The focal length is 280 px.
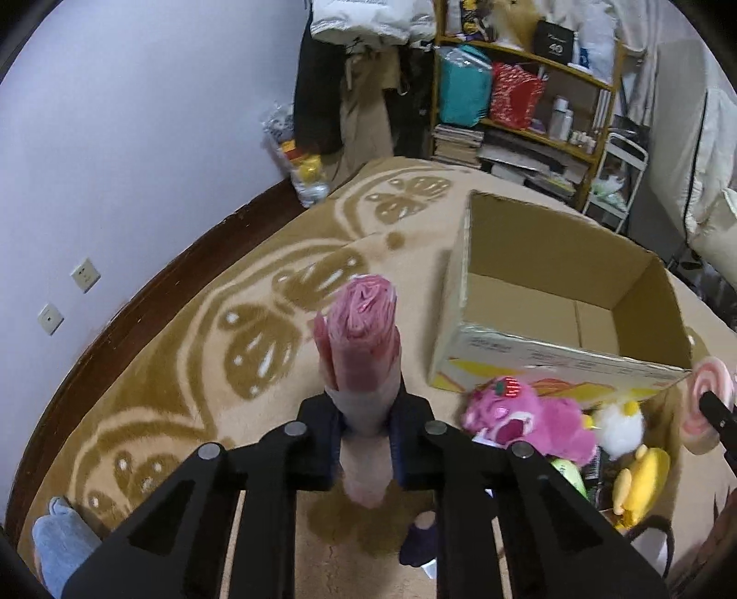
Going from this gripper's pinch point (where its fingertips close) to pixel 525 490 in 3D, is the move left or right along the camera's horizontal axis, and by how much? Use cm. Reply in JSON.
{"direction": "right", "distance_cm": 3.8}

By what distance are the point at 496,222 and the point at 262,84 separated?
1.095 meters

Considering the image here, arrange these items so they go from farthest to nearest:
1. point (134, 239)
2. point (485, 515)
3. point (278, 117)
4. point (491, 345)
point (278, 117)
point (134, 239)
point (491, 345)
point (485, 515)

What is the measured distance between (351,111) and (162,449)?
113.8cm

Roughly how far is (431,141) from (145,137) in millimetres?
1063

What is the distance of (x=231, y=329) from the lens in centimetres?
27.9

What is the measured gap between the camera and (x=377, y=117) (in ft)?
3.071

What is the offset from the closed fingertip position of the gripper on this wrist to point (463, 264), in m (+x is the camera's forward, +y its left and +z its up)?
(0.041, -0.063, 0.058)

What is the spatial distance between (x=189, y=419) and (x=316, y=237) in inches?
10.97

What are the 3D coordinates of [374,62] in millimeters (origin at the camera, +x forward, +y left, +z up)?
(770, -36, 873)

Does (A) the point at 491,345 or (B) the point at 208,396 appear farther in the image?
(B) the point at 208,396

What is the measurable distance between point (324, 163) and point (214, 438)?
1.079 meters

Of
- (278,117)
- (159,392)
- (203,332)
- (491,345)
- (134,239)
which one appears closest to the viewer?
(491,345)

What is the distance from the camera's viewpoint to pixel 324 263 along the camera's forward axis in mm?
333

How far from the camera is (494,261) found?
0.924 ft

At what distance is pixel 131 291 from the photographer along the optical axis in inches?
30.53

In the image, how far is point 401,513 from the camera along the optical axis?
6.62 inches

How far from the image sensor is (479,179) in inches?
19.61

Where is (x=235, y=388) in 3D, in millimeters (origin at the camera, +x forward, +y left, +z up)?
(246, 125, -85)

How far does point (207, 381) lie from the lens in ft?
0.811

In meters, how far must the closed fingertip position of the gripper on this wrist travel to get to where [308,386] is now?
0.124

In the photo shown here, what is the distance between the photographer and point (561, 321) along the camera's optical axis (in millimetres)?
268

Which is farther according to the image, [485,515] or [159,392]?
[159,392]

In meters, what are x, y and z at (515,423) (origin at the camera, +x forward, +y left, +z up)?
(0.159, -0.102, -0.082)

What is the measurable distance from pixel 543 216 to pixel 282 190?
1.232 meters

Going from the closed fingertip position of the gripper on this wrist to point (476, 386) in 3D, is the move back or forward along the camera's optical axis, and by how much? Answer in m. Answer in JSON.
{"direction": "forward", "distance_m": 0.080}
